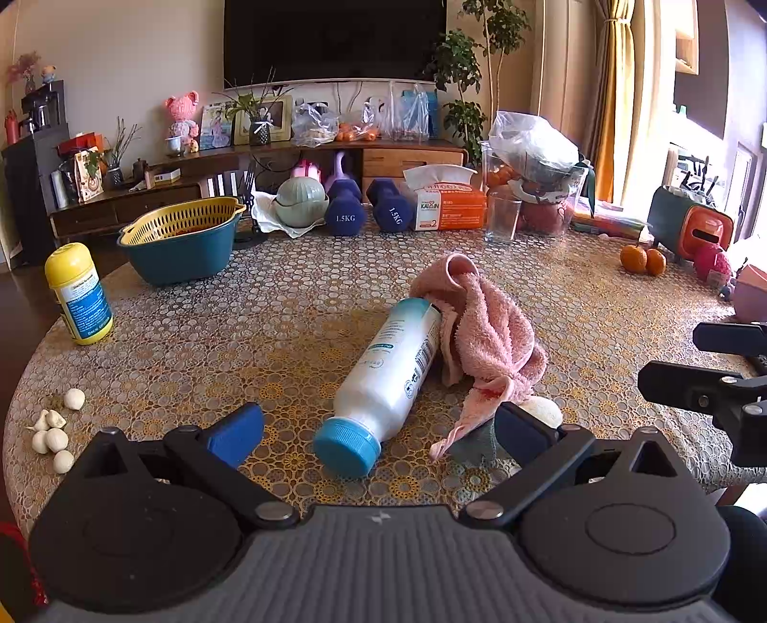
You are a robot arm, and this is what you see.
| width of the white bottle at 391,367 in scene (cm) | 5 |
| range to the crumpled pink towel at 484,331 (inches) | 10 |
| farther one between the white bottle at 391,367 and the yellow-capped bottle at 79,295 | yellow-capped bottle |
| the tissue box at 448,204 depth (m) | 0.57 |
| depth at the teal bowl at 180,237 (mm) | 368 |
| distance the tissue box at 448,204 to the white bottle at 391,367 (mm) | 409 |
